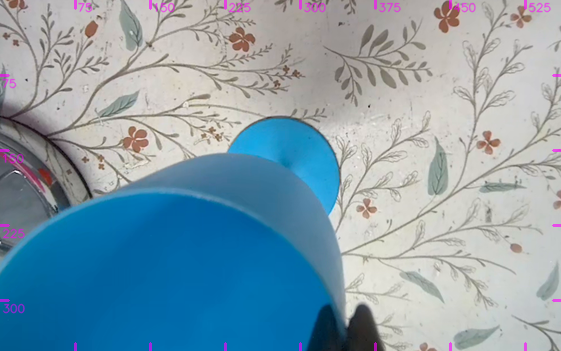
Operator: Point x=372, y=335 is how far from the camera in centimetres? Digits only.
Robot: 8.6
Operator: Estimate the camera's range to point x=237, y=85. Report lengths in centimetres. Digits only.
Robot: 24.3
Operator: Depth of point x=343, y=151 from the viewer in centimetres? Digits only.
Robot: 24.2
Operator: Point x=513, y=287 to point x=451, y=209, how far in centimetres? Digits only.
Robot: 6.6
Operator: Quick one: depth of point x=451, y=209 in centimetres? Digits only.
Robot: 24.0
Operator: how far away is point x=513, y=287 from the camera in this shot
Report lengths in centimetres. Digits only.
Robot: 24.6
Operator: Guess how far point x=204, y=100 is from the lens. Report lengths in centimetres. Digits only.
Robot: 24.9
